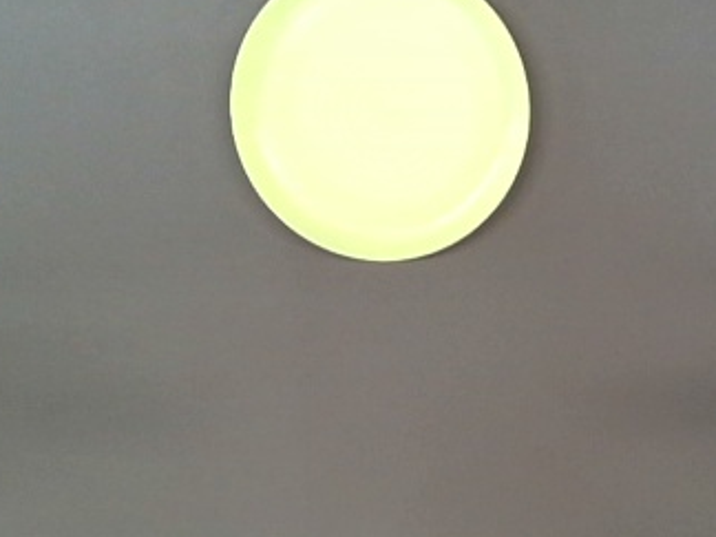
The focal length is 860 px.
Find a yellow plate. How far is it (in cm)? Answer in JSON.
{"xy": [381, 98], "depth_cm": 53.9}
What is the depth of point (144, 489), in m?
0.622
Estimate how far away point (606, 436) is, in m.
0.605
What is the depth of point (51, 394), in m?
0.601
